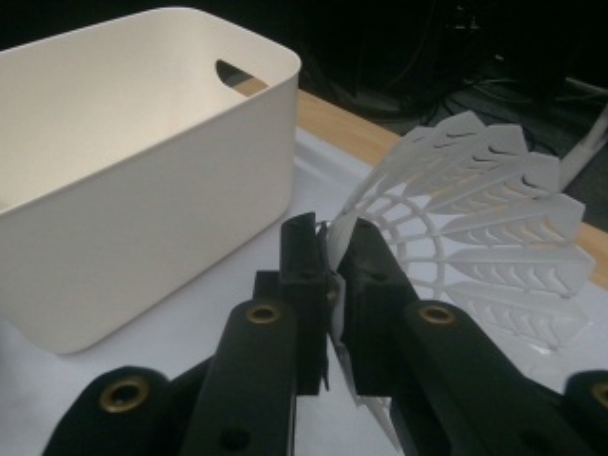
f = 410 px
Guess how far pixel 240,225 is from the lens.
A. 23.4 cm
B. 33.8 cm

B. 33.8 cm

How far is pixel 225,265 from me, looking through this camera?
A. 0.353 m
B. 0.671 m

A. 0.353 m

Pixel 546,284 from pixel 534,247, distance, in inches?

0.5 in

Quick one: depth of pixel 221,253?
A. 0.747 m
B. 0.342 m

B. 0.342 m

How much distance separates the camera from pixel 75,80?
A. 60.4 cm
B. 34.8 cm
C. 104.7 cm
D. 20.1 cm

B. 34.8 cm

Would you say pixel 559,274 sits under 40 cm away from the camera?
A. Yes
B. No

A. Yes

